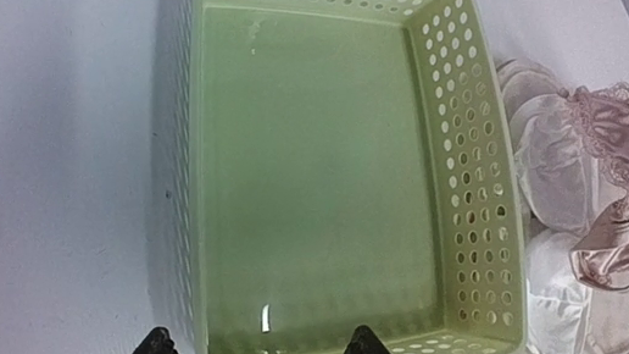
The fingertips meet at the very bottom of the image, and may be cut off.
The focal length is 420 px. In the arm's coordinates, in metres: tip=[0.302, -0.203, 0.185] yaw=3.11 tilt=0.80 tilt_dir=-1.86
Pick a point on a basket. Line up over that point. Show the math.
Basket: at (354, 200)
Where the gripper would land: (211, 309)
Error right in the picture ≈ 0.113 m
Error up in the picture ≈ 0.069 m
Picture right, in the arm's axes = (cos(yaw), sin(yaw)) = (cos(3.11), sin(3.11)) = (-1.000, 0.032)
Picture up, in the arm's axes = (-sin(yaw), cos(yaw)) = (-0.032, -1.000)
Move = error right * picture right + error up * picture up = 0.113 * (-1.000, 0.032) + 0.069 * (-0.032, -1.000) = (-0.115, -0.065) m
Target = tip + move = (0.302, -0.203) + (-0.115, -0.065) = (0.187, -0.268) m
Length of the move = sqrt((-0.115)^2 + (-0.065)^2) = 0.132 m
Lined up to begin with (within 0.02 m)? 0.132 >= 0.02, so no
